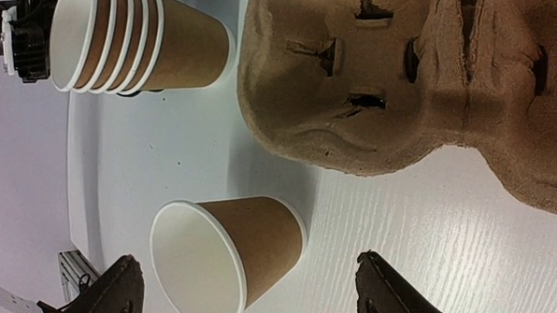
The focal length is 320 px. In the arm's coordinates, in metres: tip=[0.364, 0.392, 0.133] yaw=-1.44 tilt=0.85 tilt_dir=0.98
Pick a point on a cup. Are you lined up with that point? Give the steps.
Cup: at (208, 261)
Going straight down, the gripper lands at: (381, 197)
Offset right in the picture ≈ -0.090 m
Offset up in the picture ≈ -0.041 m
Picture right, in the arm's axes = (cos(yaw), sin(yaw)) = (cos(-1.44), sin(-1.44)) = (0.130, -0.991)
Picture up, in the arm's axes = (-sin(yaw), cos(yaw)) = (0.991, 0.130)
Move = offset right · picture right + offset up · picture up = -0.090 · (0.130, -0.991) + (-0.041) · (0.991, 0.130) = (-0.052, 0.084) m
Goal = tip + move = (0.364, 0.392) + (-0.052, 0.084) = (0.312, 0.476) m
Distance to move = √((-0.052)² + 0.084²) = 0.099 m
Lined up (within 0.02 m)? 0.099 ≥ 0.02, so no
